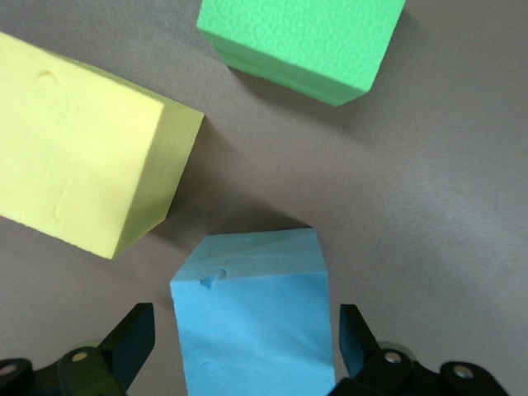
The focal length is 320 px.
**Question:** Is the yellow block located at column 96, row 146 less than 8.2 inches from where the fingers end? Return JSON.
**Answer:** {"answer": true}

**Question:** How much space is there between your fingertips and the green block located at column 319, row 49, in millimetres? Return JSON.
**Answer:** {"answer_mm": 130}

